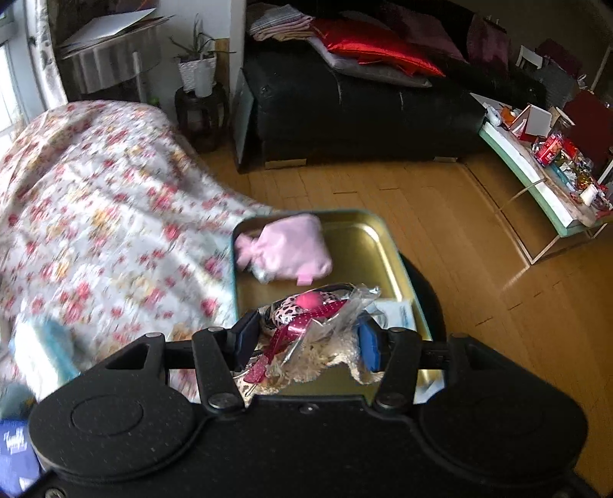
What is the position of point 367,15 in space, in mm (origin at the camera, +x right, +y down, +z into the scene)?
(388, -1521, 1374)

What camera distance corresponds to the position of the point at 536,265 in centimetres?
89.9

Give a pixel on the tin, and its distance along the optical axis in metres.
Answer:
[367,229], 0.382 metres

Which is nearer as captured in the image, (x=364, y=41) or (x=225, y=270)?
(x=225, y=270)

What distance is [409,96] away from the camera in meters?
0.84

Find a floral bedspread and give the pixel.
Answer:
(95, 214)

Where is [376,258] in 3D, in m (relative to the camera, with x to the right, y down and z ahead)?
(0.089, 0.012, 0.368)

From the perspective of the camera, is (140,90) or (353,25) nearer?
(140,90)

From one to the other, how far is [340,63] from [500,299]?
2.966 feet

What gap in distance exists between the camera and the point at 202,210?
37.5 cm

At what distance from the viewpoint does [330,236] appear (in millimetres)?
377

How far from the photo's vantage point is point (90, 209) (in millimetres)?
323

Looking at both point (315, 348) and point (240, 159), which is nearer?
point (315, 348)

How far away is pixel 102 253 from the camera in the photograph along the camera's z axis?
29.5 centimetres

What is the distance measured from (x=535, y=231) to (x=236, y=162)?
131.0 cm

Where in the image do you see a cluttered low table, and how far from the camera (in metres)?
[536, 184], 0.767 metres

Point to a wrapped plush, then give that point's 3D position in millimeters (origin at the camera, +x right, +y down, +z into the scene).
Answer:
[306,333], at (-1, 37, 121)

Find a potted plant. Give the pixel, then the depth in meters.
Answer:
(197,66), 0.738 meters

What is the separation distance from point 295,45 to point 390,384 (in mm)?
1148

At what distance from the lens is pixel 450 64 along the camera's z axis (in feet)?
4.55

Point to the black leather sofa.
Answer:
(345, 114)

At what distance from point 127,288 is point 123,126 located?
15.35 inches

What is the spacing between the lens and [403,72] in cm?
75.9
